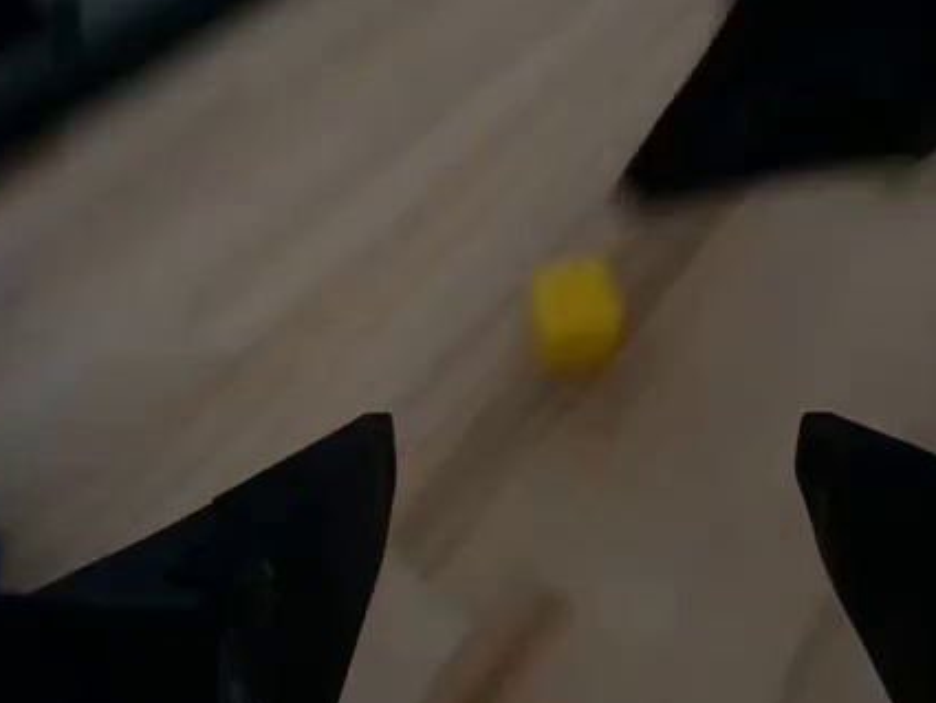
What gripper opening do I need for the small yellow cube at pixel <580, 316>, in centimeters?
3.3 cm.
